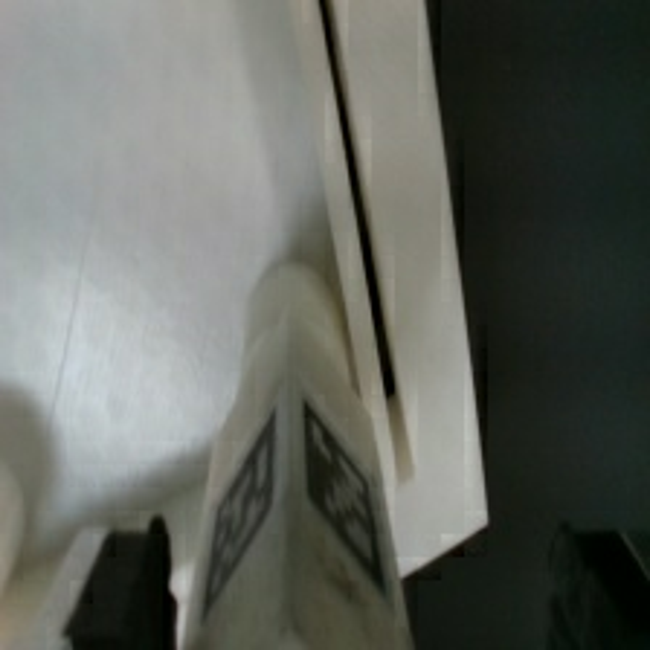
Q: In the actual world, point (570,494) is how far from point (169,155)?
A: 0.164 m
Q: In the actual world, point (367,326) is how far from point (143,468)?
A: 0.088 m
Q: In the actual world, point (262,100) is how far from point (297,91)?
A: 0.010 m
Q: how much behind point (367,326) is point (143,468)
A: 0.035 m
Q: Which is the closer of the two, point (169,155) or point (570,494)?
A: point (169,155)
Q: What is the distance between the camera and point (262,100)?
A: 0.137 m
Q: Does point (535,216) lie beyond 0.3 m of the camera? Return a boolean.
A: false
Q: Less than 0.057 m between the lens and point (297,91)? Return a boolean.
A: false
